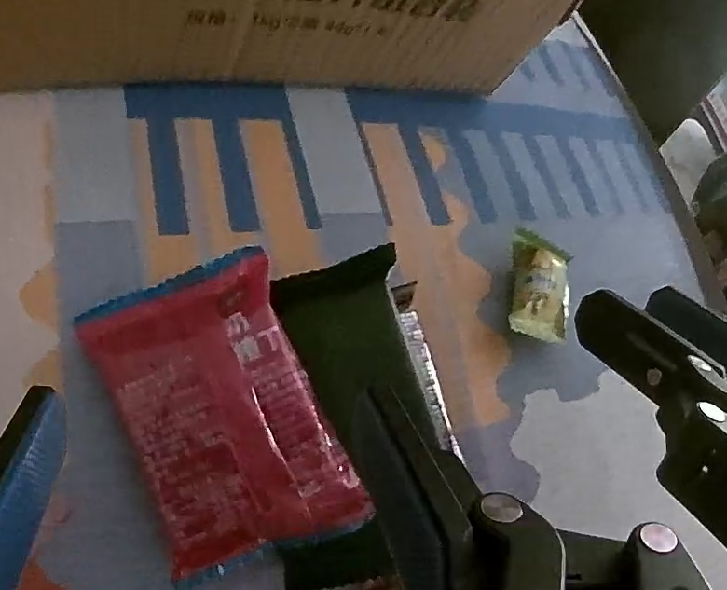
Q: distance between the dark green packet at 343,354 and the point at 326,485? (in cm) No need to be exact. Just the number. 4
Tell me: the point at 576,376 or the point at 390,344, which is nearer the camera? point at 390,344
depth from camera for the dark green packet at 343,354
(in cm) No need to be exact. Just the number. 15
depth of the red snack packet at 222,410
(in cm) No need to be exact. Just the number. 14
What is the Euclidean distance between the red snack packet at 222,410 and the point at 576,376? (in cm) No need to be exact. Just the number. 15
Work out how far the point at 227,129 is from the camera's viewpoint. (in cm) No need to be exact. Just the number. 19
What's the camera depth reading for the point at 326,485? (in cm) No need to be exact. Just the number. 14
